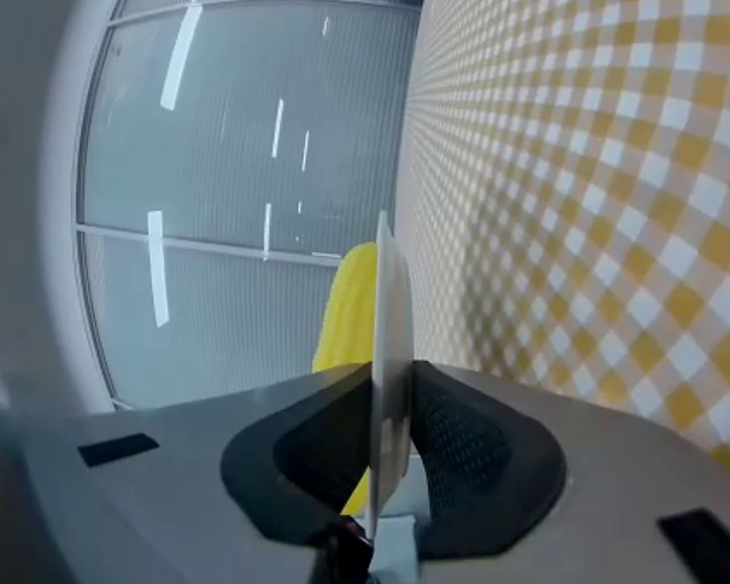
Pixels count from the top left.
The depth of the spot at pixel (271, 332) is 1142 millimeters.
Measured from the camera, the spot at pixel (295, 370) is 1205 millimeters away.
In camera coordinates, the spot at pixel (188, 66) has a depth of 755 millimeters.
In the comparison between the spot at pixel (387, 21) and the spot at pixel (251, 342), the closer to the camera is the spot at pixel (387, 21).
The camera sees the spot at pixel (359, 133) at a depth of 861 millimeters.
The camera is separated from the spot at pixel (259, 152) by 889 millimeters.
